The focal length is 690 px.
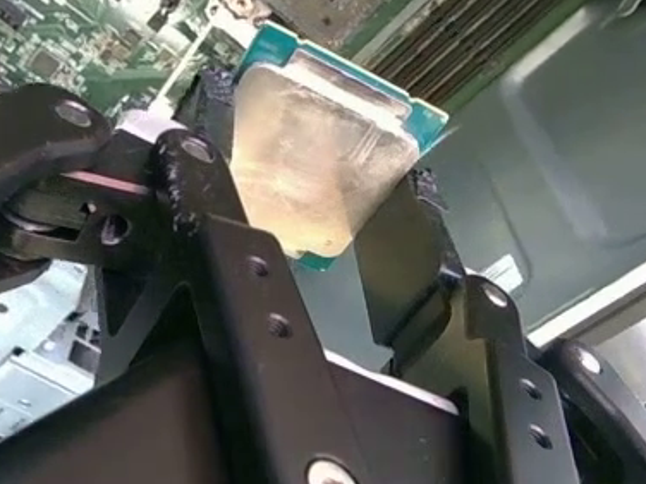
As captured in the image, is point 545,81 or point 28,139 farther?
point 545,81

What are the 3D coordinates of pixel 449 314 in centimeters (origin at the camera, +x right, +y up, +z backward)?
(2.2, -1.2, -12.1)

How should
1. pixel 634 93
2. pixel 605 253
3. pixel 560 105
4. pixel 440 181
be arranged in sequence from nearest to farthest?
pixel 605 253
pixel 634 93
pixel 560 105
pixel 440 181

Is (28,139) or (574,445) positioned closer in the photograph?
(28,139)

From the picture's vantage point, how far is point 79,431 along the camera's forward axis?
63mm

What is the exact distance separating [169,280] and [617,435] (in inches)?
2.71

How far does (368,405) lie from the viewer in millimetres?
86

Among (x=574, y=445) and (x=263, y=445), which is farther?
(x=574, y=445)

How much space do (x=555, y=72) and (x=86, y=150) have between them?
252 mm

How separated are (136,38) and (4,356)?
0.160 m

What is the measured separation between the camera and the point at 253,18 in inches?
11.53

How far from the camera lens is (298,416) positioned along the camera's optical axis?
0.069 meters

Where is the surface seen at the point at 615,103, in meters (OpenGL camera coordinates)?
(0.110, 0.053, -0.264)

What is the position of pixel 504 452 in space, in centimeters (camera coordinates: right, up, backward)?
(2.1, -2.4, -8.3)

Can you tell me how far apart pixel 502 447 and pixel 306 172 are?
0.079 metres

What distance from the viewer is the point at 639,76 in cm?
26.2

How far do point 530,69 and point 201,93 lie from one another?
225mm

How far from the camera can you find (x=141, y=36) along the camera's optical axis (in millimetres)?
300

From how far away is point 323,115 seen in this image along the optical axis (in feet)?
0.456

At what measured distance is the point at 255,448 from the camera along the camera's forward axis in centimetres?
6.4

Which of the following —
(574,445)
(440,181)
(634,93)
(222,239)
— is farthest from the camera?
(440,181)

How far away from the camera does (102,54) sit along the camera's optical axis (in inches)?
11.95

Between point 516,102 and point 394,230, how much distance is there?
186 millimetres
